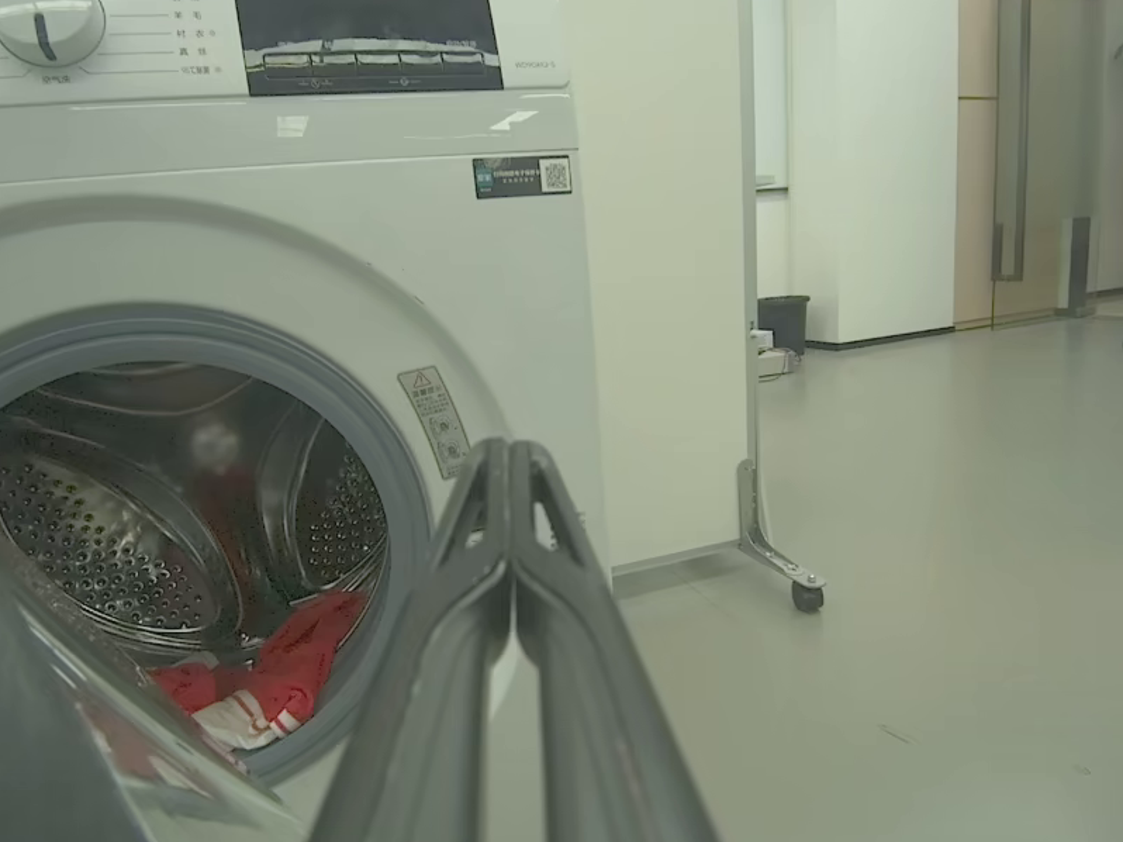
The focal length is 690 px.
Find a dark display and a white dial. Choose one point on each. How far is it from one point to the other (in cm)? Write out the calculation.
Dark display: at (366, 23), depth ≈ 39.3 cm
White dial: at (40, 4), depth ≈ 33.9 cm
Gap in the image plane ≈ 15.8 cm
Depth gap = 39.3 - 33.9 = 5.4 cm
Distance = √(gap in the image plane² + depth gap²) = √(15.8² + 5.4²) = 16.7 cm
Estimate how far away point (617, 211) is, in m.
1.067
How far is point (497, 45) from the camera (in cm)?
41.2
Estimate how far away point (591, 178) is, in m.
1.046
